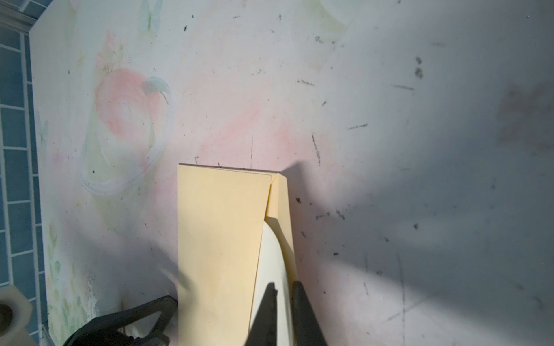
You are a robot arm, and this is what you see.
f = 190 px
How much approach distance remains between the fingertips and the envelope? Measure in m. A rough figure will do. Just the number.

0.07

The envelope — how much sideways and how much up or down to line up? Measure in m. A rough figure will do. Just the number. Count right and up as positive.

-0.04, 0.01

